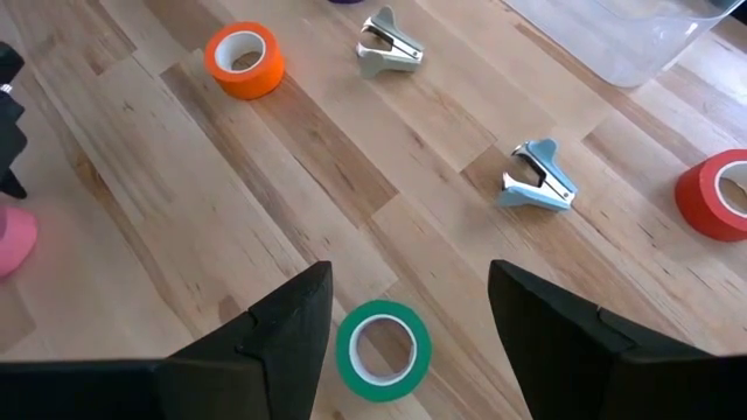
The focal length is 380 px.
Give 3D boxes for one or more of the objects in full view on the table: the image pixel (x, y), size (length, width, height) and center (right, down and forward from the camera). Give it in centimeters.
- blue staple remover: [554, 191]; [5.6, 4.5, 2.9]; [12.0, -2.3, 27.4] cm
- gray staple remover: [405, 54]; [5.4, 5.1, 2.7]; [1.3, -14.0, 32.1] cm
- orange tape roll: [235, 40]; [6.4, 5.9, 2.6]; [-10.9, -12.5, 32.7] cm

